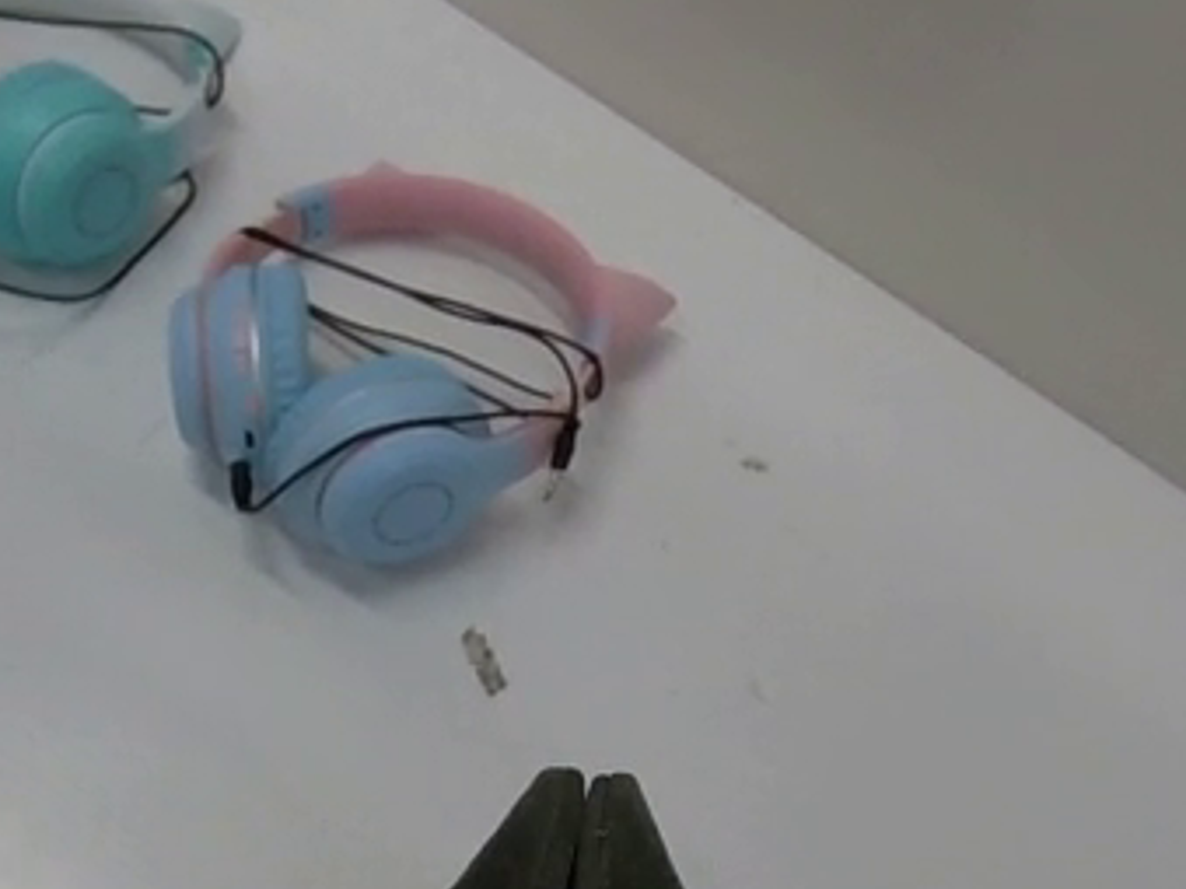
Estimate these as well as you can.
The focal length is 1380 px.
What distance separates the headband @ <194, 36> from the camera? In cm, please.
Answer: Somewhere near 65.9 cm.
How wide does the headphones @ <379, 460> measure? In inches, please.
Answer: Approximately 7.0 in.
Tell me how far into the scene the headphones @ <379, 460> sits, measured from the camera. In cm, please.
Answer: Approximately 51.3 cm.
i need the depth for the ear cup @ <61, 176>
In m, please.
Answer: About 0.561 m from the camera.
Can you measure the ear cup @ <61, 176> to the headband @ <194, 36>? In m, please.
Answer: Looks like 0.142 m.
